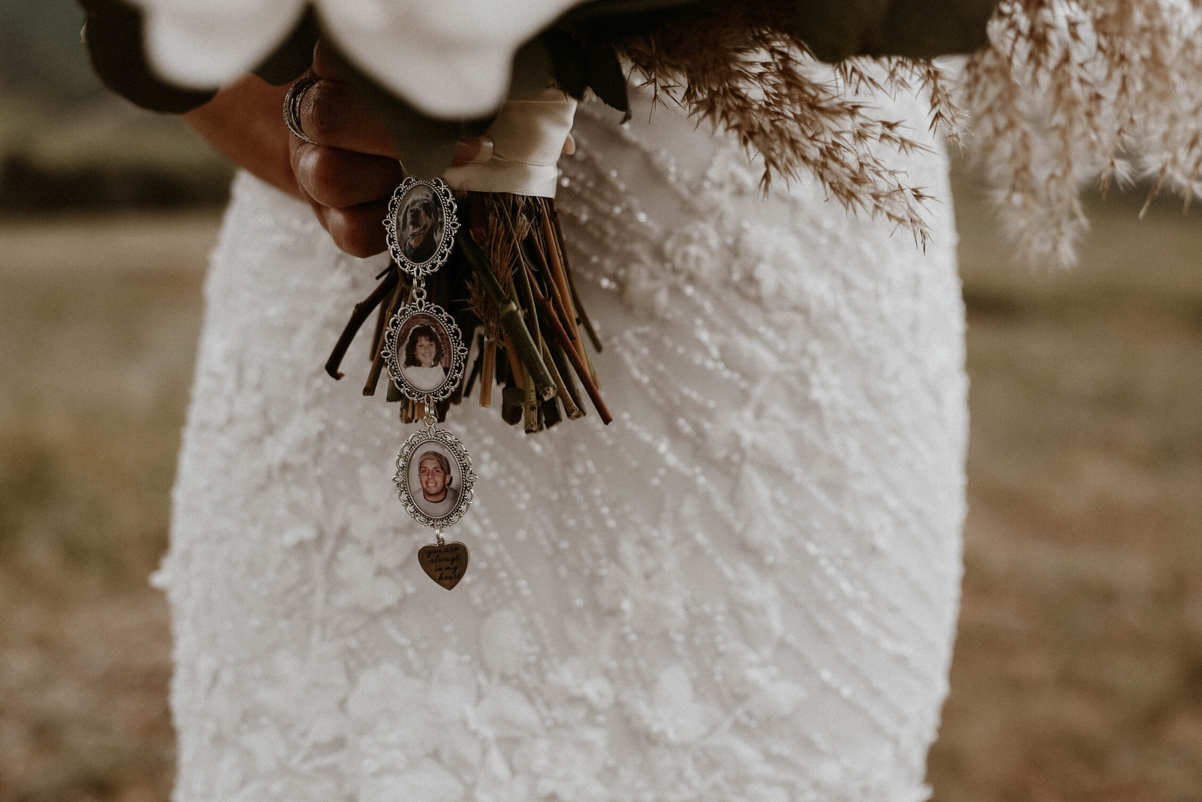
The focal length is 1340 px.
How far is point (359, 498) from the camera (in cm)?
60.8
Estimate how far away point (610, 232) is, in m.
0.59
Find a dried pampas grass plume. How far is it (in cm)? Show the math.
Location: (792, 103)
Edge pixels: (634, 38), (928, 196)
Size in pixels = sqrt((928 - 634)^2 + (196 - 38)^2) = 334 px
True size: about 11.6 cm
Depth = focal length * true size / size in pixels = 1340 * 11.6 / 334 = 46.5 cm
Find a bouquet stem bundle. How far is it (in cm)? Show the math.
Location: (500, 315)
Edge pixels: (459, 198), (604, 422)
Size in pixels = sqrt((604 - 459)^2 + (422 - 198)^2) = 267 px
True size: about 10.3 cm
Depth = focal length * true size / size in pixels = 1340 * 10.3 / 267 = 51.7 cm
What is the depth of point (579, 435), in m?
0.60
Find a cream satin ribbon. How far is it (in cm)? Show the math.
Location: (520, 148)
Edge pixels: (474, 190), (573, 99)
Size in pixels = sqrt((573 - 474)^2 + (190 - 99)^2) = 134 px
True size: about 4.9 cm
Depth = focal length * true size / size in pixels = 1340 * 4.9 / 134 = 49.0 cm
